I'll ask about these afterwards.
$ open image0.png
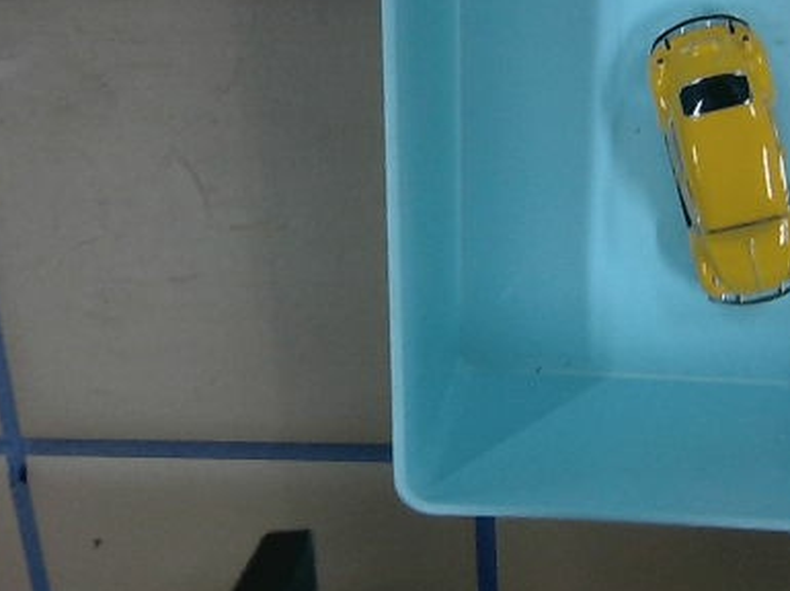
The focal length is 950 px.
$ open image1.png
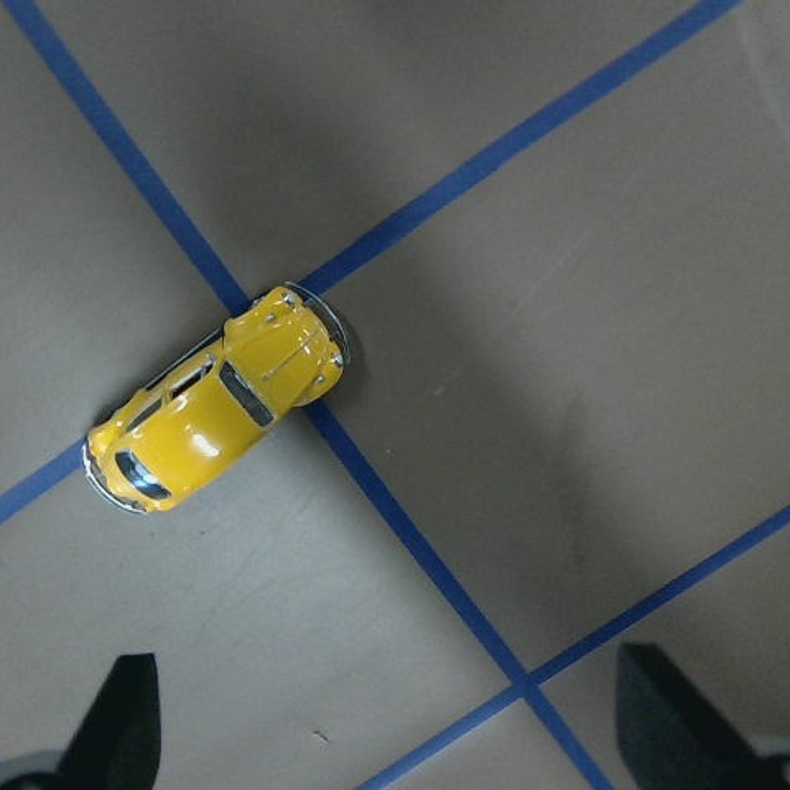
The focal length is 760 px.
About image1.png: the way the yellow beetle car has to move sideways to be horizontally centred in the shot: right.
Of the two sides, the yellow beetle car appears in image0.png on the right.
